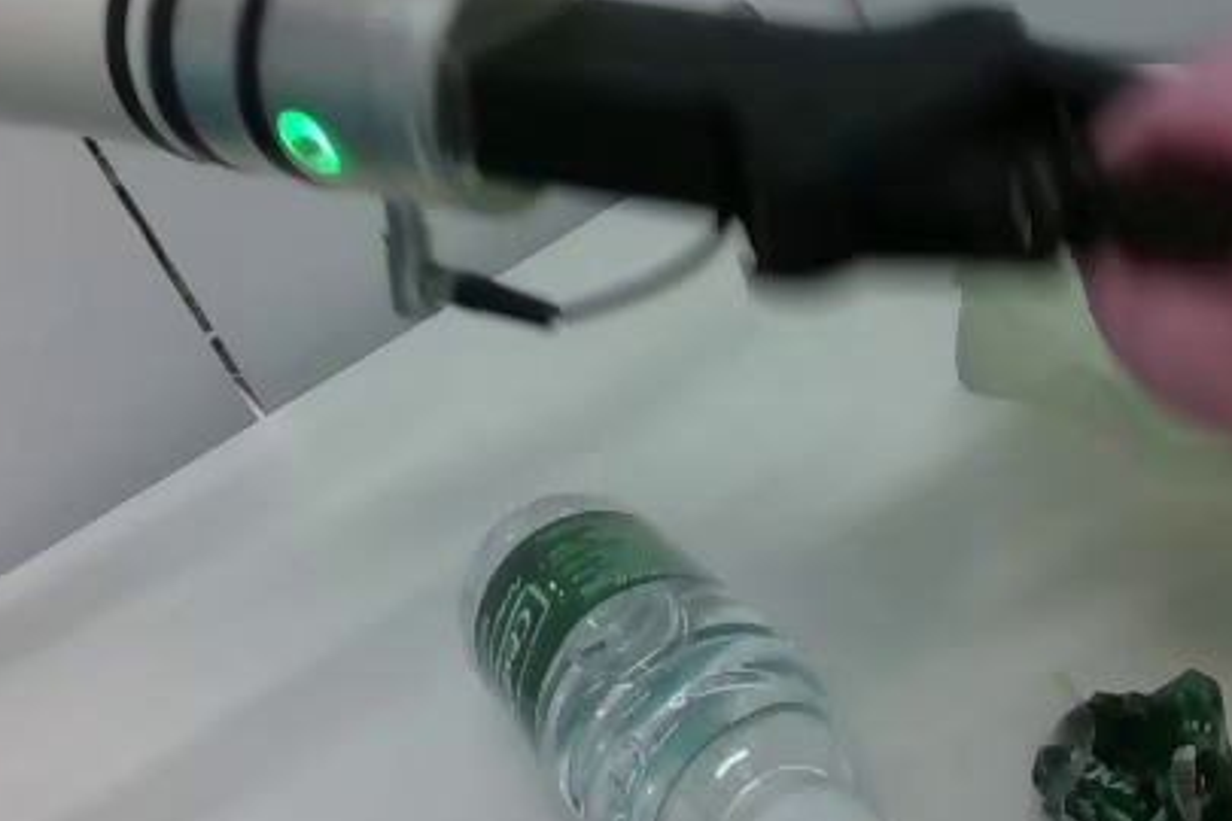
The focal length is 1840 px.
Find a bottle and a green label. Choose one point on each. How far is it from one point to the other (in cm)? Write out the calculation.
Bottle: pixel (670, 716), depth ≈ 37.0 cm
Green label: pixel (582, 557), depth ≈ 43.2 cm
Difference across the image ≈ 3.5 cm
Depth difference = 43.2 - 37.0 = 6.2 cm
Straight-line distance = √(difference across the image² + depth difference²) = √(3.5² + 6.2²) = 7.1 cm
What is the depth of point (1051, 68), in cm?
31.9
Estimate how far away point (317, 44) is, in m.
0.36
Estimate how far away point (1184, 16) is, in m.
0.71
